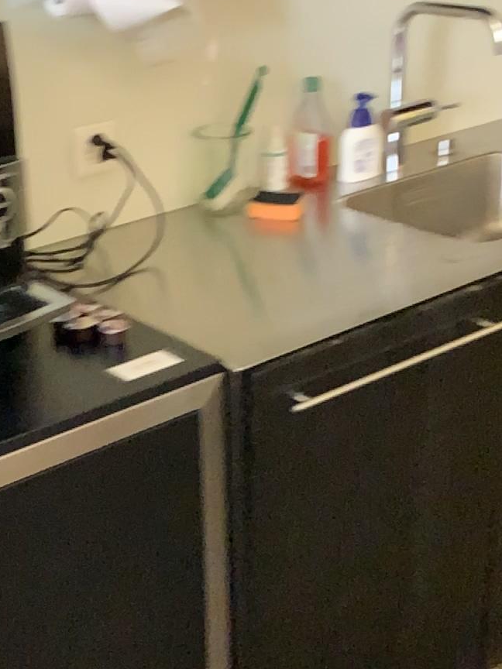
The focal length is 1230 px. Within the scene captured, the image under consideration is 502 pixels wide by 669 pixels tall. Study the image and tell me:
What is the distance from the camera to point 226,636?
5.88ft

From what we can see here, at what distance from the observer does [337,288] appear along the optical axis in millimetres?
1864

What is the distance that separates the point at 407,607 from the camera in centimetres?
208

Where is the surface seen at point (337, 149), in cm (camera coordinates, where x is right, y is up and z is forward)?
(17, 36, 243)

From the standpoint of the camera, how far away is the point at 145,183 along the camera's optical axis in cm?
222

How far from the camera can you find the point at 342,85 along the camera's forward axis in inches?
97.3

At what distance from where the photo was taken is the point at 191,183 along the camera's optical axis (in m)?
2.29

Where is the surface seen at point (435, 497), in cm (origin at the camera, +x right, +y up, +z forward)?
(30, -26, 203)

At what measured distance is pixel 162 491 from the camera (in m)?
1.63

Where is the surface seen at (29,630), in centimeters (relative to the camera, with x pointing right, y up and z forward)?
(-28, -37, 154)

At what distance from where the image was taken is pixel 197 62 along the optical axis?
7.25ft

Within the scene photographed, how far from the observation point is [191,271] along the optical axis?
1.99m
